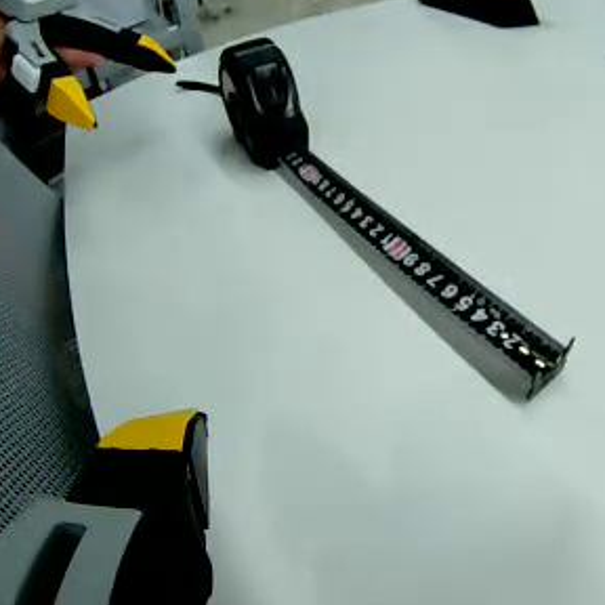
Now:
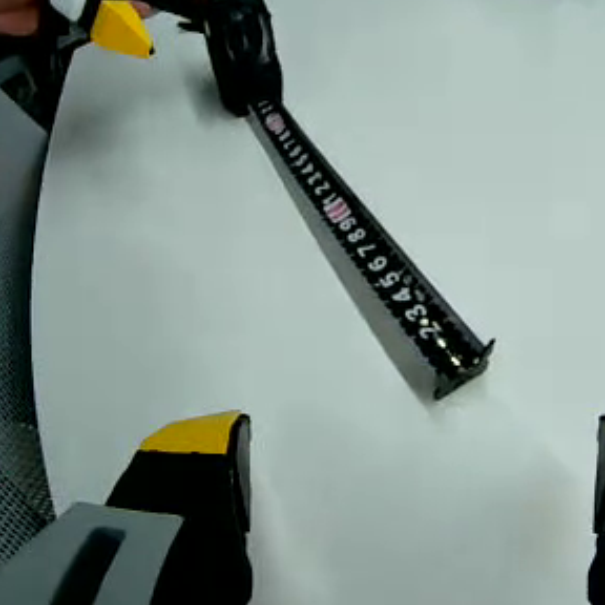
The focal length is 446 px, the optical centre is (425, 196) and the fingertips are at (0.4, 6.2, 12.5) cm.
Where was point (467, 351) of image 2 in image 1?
[549, 353]
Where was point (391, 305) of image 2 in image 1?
[473, 325]
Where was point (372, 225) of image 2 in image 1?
[436, 258]
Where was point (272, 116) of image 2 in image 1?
[304, 167]
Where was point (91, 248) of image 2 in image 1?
[137, 303]
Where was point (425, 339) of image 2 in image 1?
[510, 349]
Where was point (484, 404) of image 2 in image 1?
[565, 398]
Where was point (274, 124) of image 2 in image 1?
[309, 175]
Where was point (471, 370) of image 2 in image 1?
[554, 369]
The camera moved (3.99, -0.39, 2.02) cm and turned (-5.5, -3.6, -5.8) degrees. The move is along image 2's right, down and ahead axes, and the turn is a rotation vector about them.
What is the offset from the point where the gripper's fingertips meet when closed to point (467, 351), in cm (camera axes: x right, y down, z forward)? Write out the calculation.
Same point in image 1: (549, 353)
Lens distortion: large, but it mostly cancels out here
Corrected for the turn = (549, 353) rotated by (5.5, 3.6, 5.8) degrees = (561, 322)
Disparity in x = 561 - 467 = 94 px
Pixels from centre = 561 - 425 = 136 px
Depth = (focal length × move right - pixels from centre × move ahead) / disparity = (446 × 3.99 - 136 × 2.02) / 94 = (1779.54 - 274.72) / 94 = 1504.82 / 94 = 16.0 cm
Right of the camera ≈ 1.6 cm
Down from the camera ≈ 5.9 cm
Offset = (right, down, depth) - fingertips = (1.6, 5.9, 16.0) - (0.4, 6.2, 12.5) = (1.2, -0.3, 3.5) cm
Is that point where the fingertips would close? no
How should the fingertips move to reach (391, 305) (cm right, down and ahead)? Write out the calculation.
Same point in image 1: (473, 325)
Lens distortion: small
Corrected for the turn = (473, 325) rotated by (5.5, 3.6, 5.8) degrees = (489, 286)
Disparity in x = 489 - 391 = 98 px
Pixels from centre = 489 - 425 = 64 px
Depth = (focal length × move right - pixels from centre × move ahead) / disparity = (446 × 3.99 - 64 × 2.02) / 98 = (1779.54 - 129.28) / 98 = 1650.26 / 98 = 16.8 cm
Right of the camera = (x - centre x) × depth / focal length = (391 - 425) × 16.8 / 446 = -1.3 cm
Down from the camera = (y - centre y) × depth / focal length = (305 - 196) × 16.8 / 446 = 4.1 cm
Offset = (right, down, depth) - fingertips = (-1.3, 4.1, 16.8) - (0.4, 6.2, 12.5) = (-1.7, -2.1, 4.3) cm
Is that point where the fingertips would close? no
